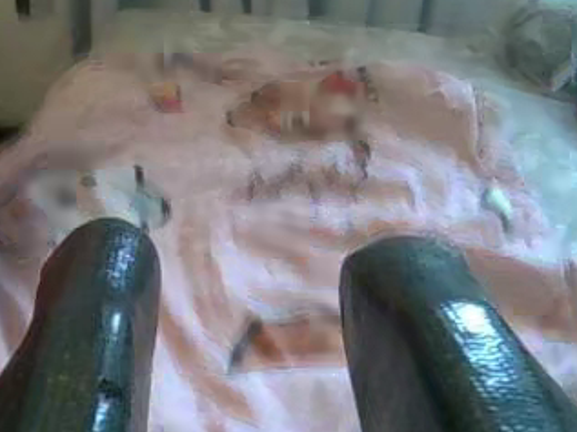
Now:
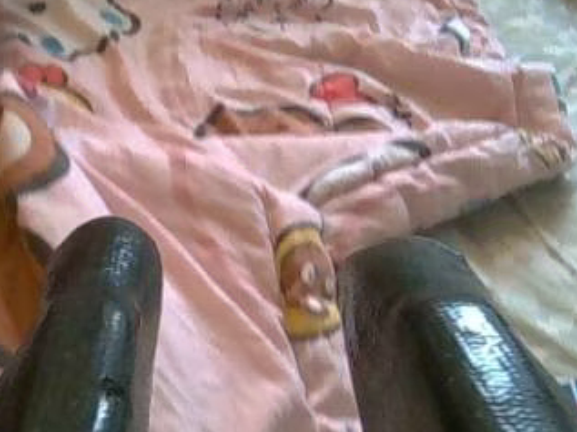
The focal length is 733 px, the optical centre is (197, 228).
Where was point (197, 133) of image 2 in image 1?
[234, 359]
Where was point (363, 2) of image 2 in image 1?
[398, 174]
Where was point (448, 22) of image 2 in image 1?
[488, 195]
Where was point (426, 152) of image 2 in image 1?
hidden
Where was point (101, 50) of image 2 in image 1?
hidden
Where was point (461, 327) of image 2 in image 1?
on the gripper
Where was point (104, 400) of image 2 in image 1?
on the gripper
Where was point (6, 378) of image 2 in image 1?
on the gripper
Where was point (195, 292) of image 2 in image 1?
out of view
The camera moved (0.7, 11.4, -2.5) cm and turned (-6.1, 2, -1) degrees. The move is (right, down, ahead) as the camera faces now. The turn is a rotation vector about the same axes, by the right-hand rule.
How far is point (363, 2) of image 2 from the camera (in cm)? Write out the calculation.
In image 1: (398, 174)
Lens distortion: small
Without the rotation = (398, 174) rotated by (6.1, -2, 1) degrees = (375, 99)
Parallax in y = 99 - 2 = 97 px
Pixels from centre = 99 - 228 = -129 px
Depth = (focal length * move down - pixels from centre * move ahead) / parallax = (733 * 11.4 - (-129) * (-2.5)) / 97 = (8356.2 - 322.5) / 97 = 8033.7 / 97 = 82.8 cm
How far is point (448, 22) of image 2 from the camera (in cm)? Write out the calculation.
In image 1: (488, 195)
Lens distortion: small
Without the rotation = (488, 195) rotated by (6.1, -2, 1) degrees = (463, 122)
Parallax in y = 122 - 22 = 100 px
Pixels from centre = 122 - 228 = -106 px
Depth = (focal length * move down - pixels from centre * move ahead) / parallax = (733 * 11.4 - (-106) * (-2.5)) / 100 = (8356.2 - 265) / 100 = 8091.2 / 100 = 80.9 cm
